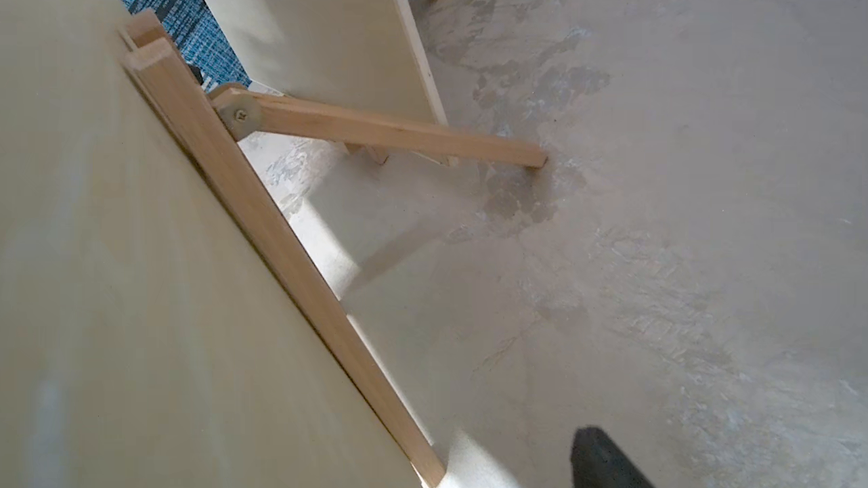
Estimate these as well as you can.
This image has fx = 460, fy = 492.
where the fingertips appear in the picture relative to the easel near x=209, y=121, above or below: below
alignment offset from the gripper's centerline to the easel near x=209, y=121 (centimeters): left 8.1 / up 3.2
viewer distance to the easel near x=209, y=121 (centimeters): 17.1
